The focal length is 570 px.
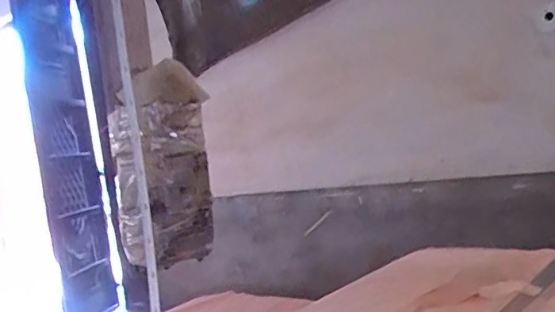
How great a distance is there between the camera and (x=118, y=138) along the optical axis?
1.933ft

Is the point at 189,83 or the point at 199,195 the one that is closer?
the point at 199,195

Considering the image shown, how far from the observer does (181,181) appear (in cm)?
55.5

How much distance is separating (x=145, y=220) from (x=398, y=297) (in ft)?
5.179

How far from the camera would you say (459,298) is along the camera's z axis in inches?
75.12

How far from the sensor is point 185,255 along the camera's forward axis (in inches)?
22.03

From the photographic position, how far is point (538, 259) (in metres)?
2.329

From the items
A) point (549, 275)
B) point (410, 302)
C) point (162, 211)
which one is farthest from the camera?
point (549, 275)

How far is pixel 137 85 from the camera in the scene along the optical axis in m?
0.617

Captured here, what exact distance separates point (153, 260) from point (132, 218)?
49mm

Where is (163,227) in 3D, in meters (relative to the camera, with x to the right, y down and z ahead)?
(-0.111, 0.070, 0.552)

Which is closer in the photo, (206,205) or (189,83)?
(206,205)

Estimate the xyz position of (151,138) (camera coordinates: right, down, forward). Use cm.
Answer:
(-12.0, -1.6, 53.9)

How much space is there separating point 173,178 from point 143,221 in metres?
0.050

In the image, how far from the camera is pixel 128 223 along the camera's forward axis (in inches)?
21.97

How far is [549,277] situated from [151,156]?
1950 millimetres

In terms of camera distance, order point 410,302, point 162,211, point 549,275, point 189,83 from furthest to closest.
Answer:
point 549,275 > point 410,302 > point 189,83 > point 162,211

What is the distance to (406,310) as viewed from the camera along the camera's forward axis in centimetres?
183.9

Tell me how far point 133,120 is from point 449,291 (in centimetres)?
169.7

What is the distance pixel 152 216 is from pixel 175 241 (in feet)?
0.110

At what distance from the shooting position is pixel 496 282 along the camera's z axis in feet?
6.614

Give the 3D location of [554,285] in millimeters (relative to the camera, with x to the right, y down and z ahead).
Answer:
(931, 435, 1901)

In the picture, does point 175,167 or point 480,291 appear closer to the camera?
point 175,167
